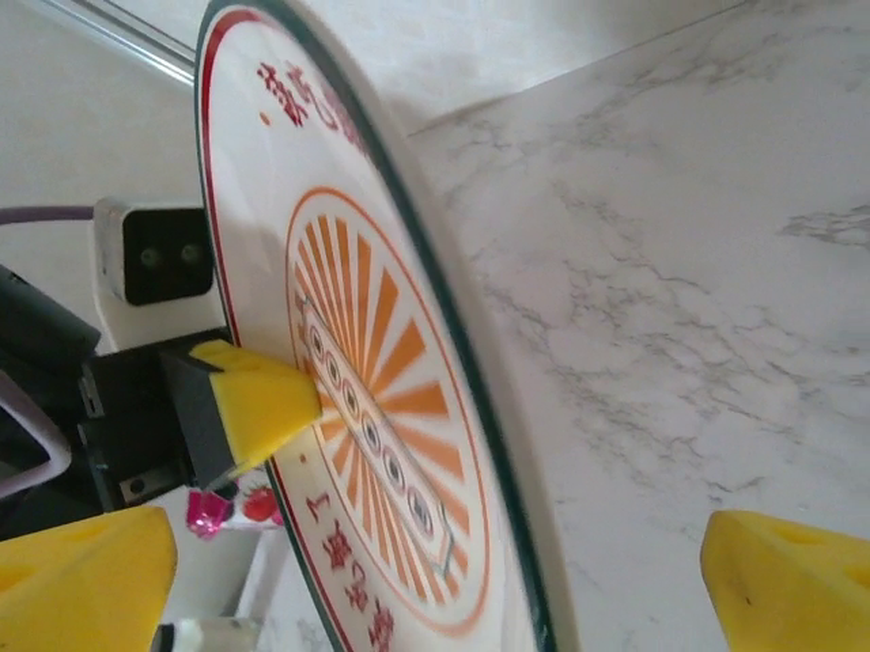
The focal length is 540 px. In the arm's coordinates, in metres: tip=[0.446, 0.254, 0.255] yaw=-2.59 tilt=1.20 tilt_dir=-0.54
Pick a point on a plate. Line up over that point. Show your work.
Plate: at (369, 409)
Where the gripper would land: right of the picture
Error right in the picture ≈ -0.040 m
Error up in the picture ≈ 0.039 m
Picture right, in the arm's axes = (cos(yaw), sin(yaw)) = (cos(-2.59), sin(-2.59)) = (-0.852, -0.524)
Picture up, in the arm's axes = (-sin(yaw), cos(yaw)) = (0.524, -0.852)
Move = error right × picture right + error up × picture up = -0.040 × (-0.852, -0.524) + 0.039 × (0.524, -0.852) = (0.055, -0.012) m
Target = tip + move = (0.446, 0.254) + (0.055, -0.012) = (0.501, 0.242) m
Distance to move = √(0.055² + (-0.012)²) = 0.056 m
Lined up before moving (within 0.02 m)? 0.056 ≥ 0.02, so no
